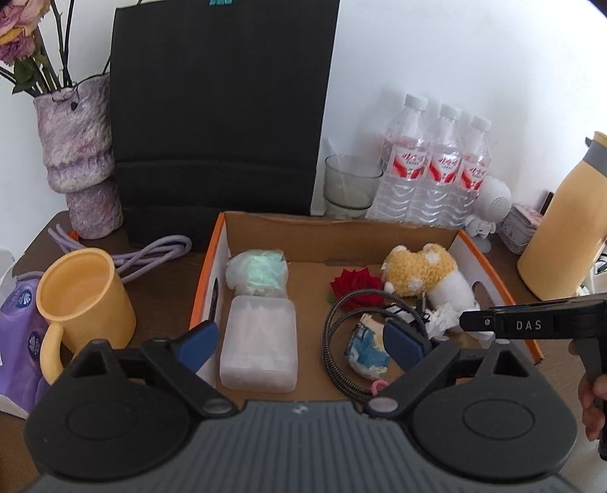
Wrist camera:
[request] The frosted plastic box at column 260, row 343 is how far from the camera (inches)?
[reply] The frosted plastic box at column 260, row 343 sits about 9.1in away.
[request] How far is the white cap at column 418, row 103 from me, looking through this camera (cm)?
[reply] Close to 33.3cm.
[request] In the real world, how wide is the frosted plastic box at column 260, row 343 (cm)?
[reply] Approximately 6.4cm.
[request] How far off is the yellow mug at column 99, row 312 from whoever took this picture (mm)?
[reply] That's 201mm.
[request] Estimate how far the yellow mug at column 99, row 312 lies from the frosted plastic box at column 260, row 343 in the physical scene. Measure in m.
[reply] Looks like 0.148m.
